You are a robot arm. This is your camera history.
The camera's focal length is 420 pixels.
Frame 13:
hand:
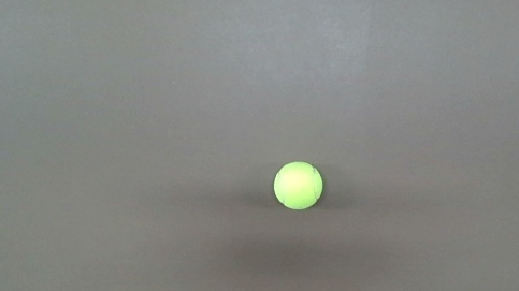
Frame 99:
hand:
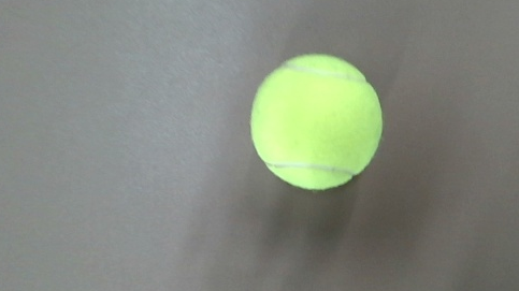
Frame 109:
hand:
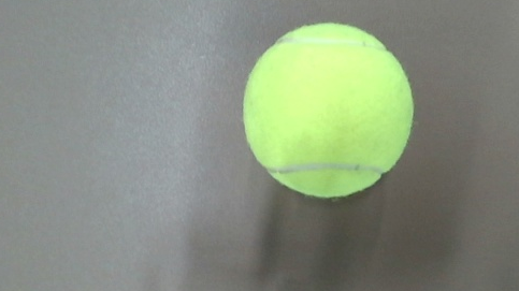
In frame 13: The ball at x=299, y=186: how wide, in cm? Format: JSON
{"value_cm": 6.6}

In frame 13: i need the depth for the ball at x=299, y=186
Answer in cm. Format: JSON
{"value_cm": 54.5}

